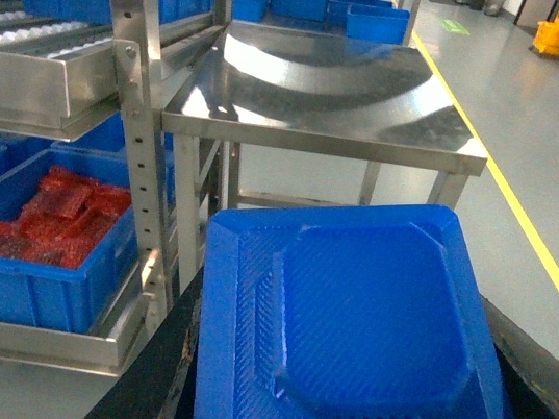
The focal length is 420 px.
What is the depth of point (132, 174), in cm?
72.0
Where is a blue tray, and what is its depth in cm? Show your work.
Pixel: (355, 316)
Opposite edges: (201, 311), (483, 311)
Size in pixels = 483 - 201 = 282 px
True size ~ 4.5 cm
Distance from the camera = focal length * true size / size in pixels = 420 * 4.5 / 282 = 6.7 cm
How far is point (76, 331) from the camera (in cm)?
79.7
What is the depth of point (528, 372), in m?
0.06
